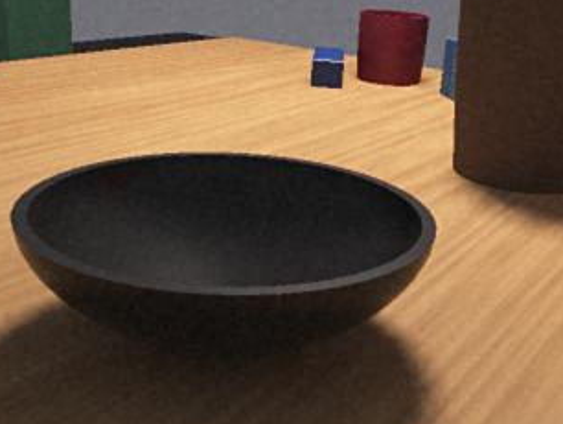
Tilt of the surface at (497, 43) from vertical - 4°
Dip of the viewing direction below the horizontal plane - 19°
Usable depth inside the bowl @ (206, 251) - 0.04 m
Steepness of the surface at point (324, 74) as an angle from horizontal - 90°
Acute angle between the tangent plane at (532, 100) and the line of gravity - 5°
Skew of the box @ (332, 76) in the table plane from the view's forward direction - 3°
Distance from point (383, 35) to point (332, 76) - 0.07 m
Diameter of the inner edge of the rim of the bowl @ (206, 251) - 0.13 m
